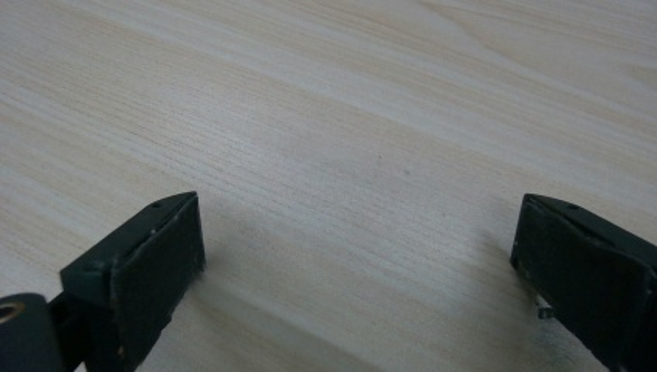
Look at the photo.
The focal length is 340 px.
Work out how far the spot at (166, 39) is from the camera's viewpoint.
144 mm
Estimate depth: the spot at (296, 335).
94 mm
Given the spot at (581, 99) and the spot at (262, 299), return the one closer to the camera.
the spot at (262, 299)
